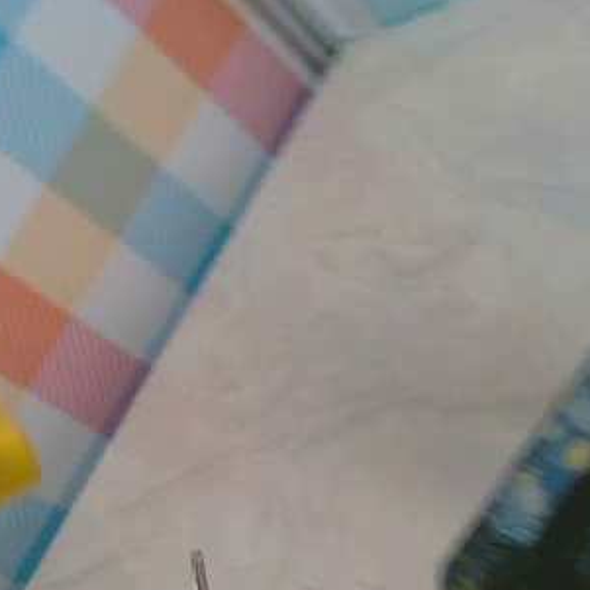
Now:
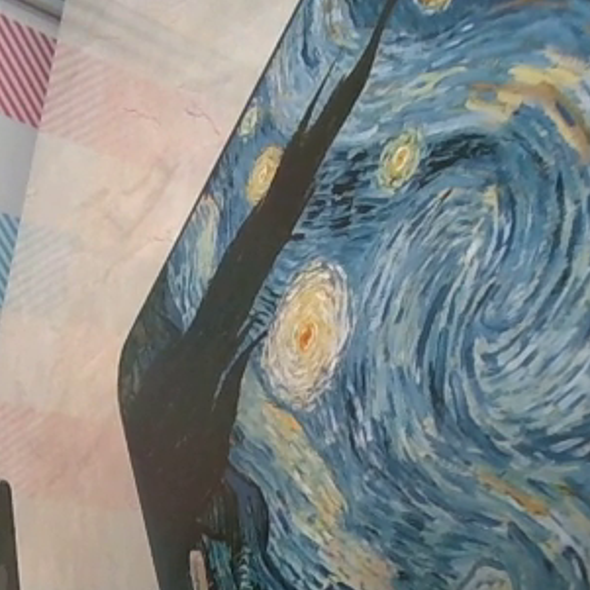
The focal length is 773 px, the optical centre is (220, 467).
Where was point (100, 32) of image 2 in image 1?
[386, 101]
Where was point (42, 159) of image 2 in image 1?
[280, 181]
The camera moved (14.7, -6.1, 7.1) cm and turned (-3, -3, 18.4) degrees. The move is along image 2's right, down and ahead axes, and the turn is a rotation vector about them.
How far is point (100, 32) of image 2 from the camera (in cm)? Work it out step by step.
Match in image 1: (386, 101)
Lens distortion: small
Corrected for the turn = (386, 101) rotated by (3, 3, -18.4) degrees = (297, 5)
Parallax in x = 297 − 100 = 197 px
Pixels from centre = 297 − 220 = 77 px
Depth = (focal length × move right − pixels from centre × move ahead) / parallax = (773 × 14.7 − 77 × 7.1) / 197 = (11363.1 − 546.7) / 197 = 10816.4 / 197 = 54.9 cm
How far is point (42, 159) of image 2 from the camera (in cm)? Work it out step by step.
Match in image 1: (280, 181)
Lens distortion: small
Corrected for the turn = (280, 181) rotated by (3, 3, -18.4) degrees = (220, 123)
Parallax in x = 220 − 42 = 178 px
Pixels from centre = 220 − 220 = 0 px
Depth = (focal length × move right − pixels from centre × move ahead) / parallax = (773 × 14.7 − 0 × 7.1) / 178 = (11363.1 − 0) / 178 = 11363.1 / 178 = 63.8 cm
